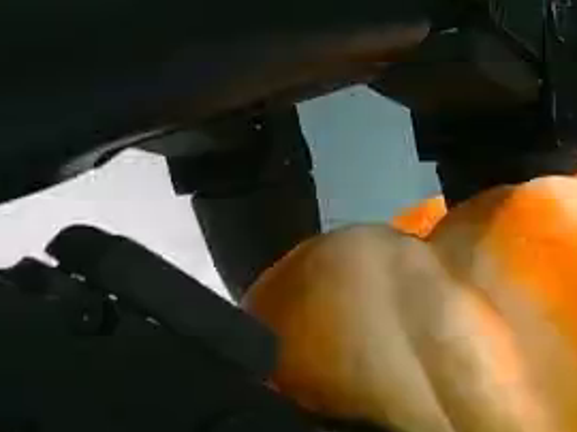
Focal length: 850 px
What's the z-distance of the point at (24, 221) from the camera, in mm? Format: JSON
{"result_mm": 366}
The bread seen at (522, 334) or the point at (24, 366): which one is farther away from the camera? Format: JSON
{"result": "bread seen at (522, 334)"}
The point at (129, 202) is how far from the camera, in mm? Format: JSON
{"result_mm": 384}
